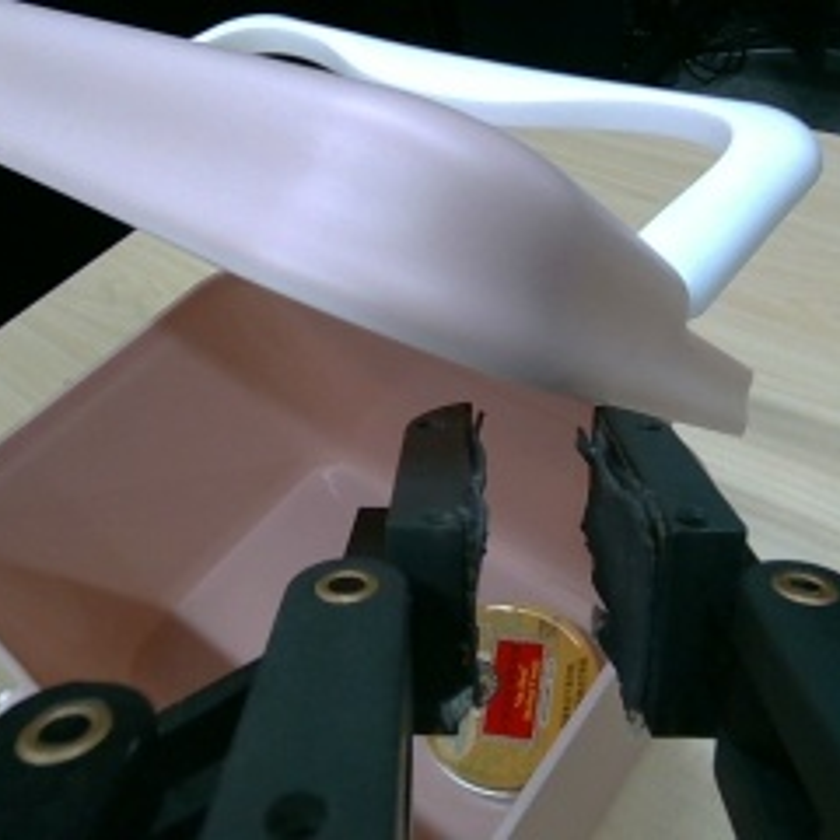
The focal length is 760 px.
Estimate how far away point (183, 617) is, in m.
0.347
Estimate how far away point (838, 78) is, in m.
1.671
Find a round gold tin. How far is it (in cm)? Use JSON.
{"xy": [537, 656], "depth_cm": 28.4}
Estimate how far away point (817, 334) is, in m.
0.399
